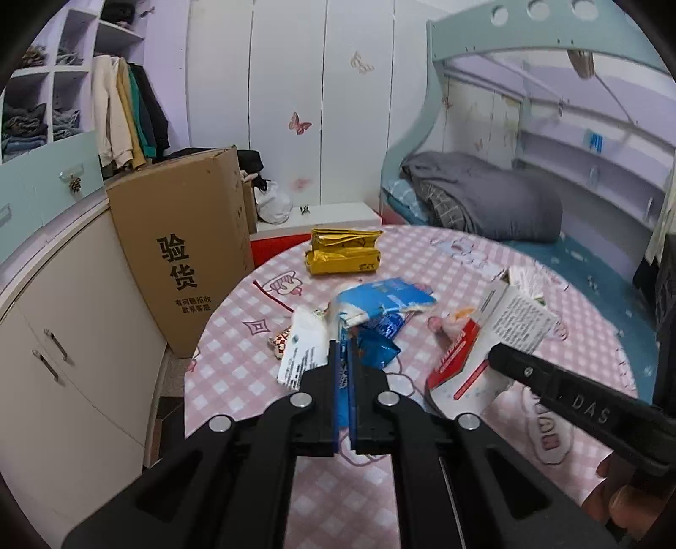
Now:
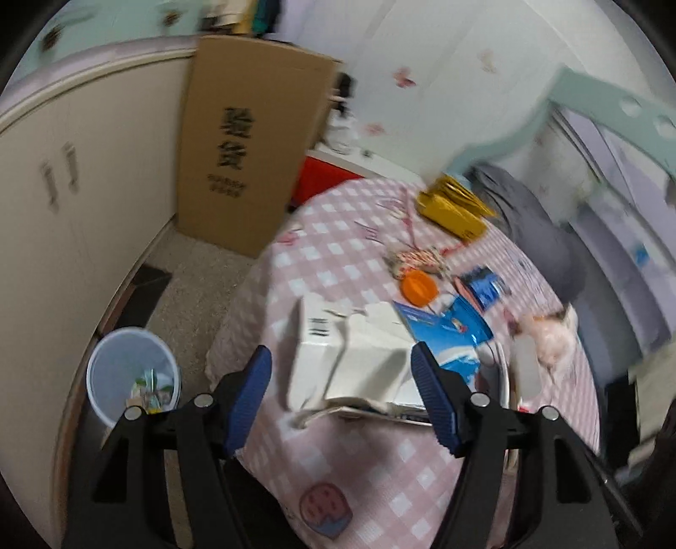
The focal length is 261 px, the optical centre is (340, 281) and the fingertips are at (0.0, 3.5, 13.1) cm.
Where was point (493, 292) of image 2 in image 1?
[395, 319]
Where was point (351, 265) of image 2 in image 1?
[240, 367]
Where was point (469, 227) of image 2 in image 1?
[359, 262]
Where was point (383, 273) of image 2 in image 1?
[269, 359]
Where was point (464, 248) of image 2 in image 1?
[372, 277]
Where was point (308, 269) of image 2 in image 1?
[206, 385]
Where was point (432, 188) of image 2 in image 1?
[310, 246]
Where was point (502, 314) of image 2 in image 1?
[425, 326]
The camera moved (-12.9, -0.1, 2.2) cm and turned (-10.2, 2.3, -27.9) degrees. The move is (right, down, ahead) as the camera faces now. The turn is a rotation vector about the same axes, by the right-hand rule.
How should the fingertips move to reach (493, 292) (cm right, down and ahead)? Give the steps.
Match in image 1: (395, 319)
Lens distortion: too large to triangulate
Estimated depth ≈ 23.5 cm
Right of the camera ≈ 15.8 cm
Down from the camera ≈ 1.0 cm
From the fingertips = (right, down, depth) - fingertips = (15.8, 1.0, 23.5) - (0.0, 3.5, 13.1) = (15.8, -2.5, 10.4) cm
Would the fingertips close on that exact spot? no
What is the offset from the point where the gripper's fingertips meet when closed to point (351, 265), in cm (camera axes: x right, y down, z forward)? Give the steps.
Match in image 1: (240, 367)
Lens distortion: too large to triangulate
Estimated depth ≈ 20.1 cm
Right of the camera = (x - centre x) × depth / focal length = (351 - 340) × 20.1 / 261 = 0.8 cm
Down from the camera = (y - centre y) × depth / focal length = (265 - 281) × 20.1 / 261 = -1.2 cm
From the fingertips = (right, down, depth) - fingertips = (0.8, -1.2, 20.1) - (0.0, 3.5, 13.1) = (0.8, -4.7, 7.0) cm
Would the fingertips close on that exact spot? no
